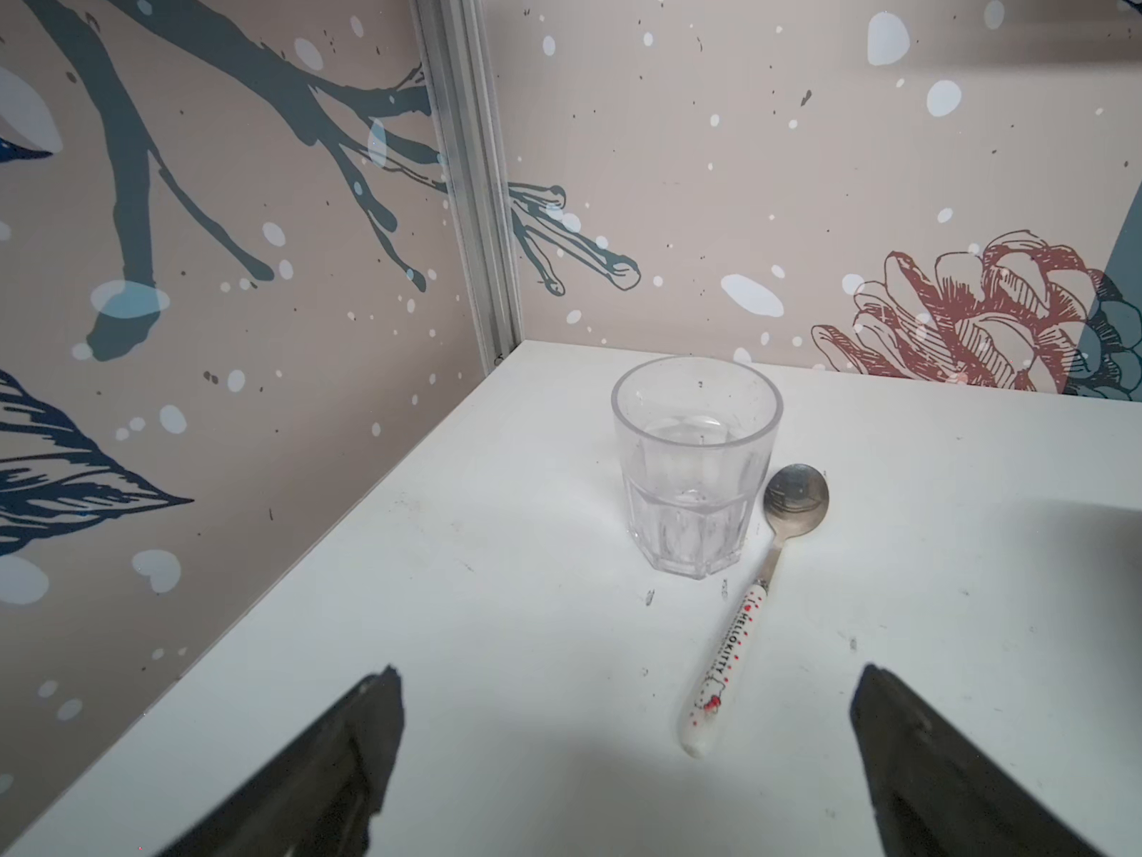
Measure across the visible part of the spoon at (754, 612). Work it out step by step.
True size ~ 16.1 cm
Edge pixels: (702, 757), (808, 466)
Size in pixels = sqrt((808 - 702)**2 + (757 - 466)**2) = 310 px
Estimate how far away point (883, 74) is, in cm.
37.7
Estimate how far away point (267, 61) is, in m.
0.29
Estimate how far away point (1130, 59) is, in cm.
34.0
